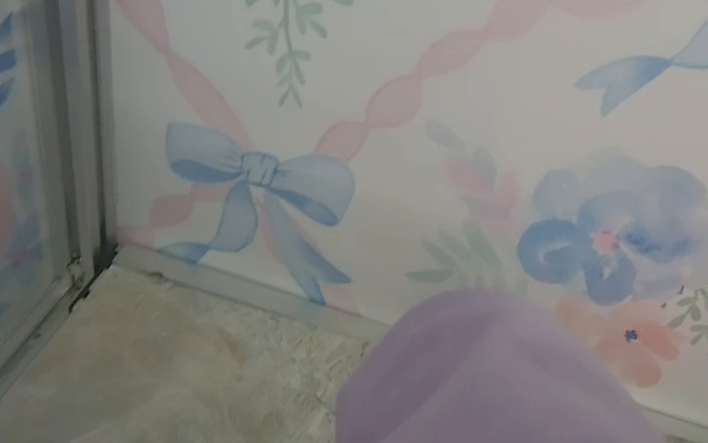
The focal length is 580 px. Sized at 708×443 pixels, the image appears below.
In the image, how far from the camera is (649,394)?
0.505 meters

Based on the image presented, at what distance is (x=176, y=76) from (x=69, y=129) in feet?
0.262

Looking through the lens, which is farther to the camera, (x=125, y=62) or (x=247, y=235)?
(x=247, y=235)

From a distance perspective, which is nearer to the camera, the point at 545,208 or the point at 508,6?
the point at 508,6

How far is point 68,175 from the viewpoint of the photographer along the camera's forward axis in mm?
479

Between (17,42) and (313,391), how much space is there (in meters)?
0.287

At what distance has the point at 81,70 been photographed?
42.6cm

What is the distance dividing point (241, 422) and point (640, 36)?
35.7cm

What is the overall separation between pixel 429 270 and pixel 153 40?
0.256 m

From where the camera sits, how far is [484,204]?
434 millimetres

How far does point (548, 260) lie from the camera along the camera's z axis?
44.9 cm

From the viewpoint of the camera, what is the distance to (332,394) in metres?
0.458

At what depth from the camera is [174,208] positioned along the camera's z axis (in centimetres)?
51.3

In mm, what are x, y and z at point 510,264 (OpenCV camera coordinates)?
(128, 33, 460)

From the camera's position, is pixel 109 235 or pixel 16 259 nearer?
pixel 16 259

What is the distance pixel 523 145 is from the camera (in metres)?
0.395

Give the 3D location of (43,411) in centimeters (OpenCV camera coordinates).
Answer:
(-18.4, 10.7, 42.3)

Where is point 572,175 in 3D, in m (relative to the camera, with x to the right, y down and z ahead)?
(0.158, -0.031, 0.398)

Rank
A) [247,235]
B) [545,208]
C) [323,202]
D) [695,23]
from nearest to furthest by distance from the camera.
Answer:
[695,23]
[545,208]
[323,202]
[247,235]

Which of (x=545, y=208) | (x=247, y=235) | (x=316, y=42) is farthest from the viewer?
(x=247, y=235)

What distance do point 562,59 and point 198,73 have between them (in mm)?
251

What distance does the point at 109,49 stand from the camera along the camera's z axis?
43.6cm

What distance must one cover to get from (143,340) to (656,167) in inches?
15.11
